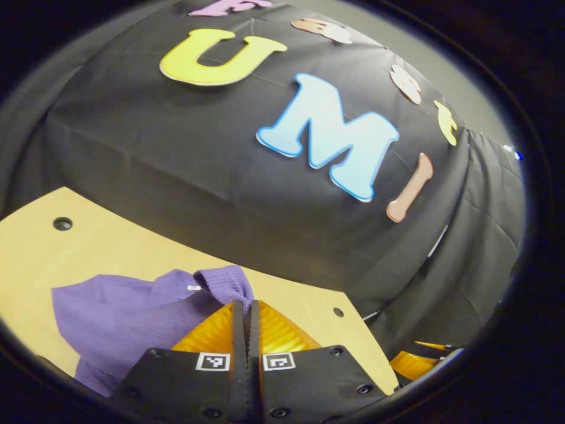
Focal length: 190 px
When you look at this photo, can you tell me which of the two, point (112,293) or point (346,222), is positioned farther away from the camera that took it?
point (346,222)

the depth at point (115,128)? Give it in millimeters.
350 mm

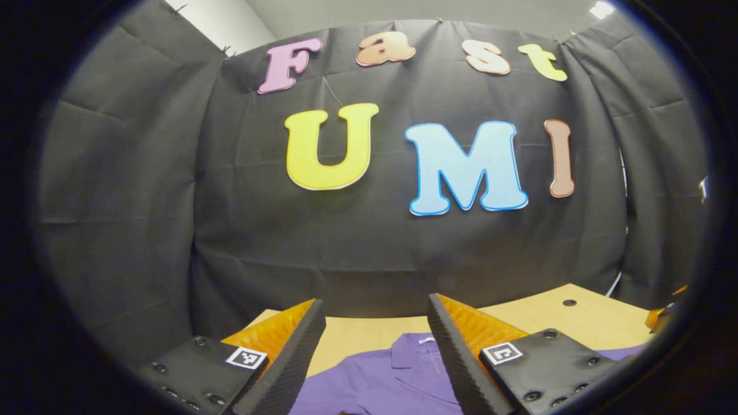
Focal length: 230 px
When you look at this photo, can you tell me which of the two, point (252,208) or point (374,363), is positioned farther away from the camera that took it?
point (252,208)

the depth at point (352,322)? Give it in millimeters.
663 mm

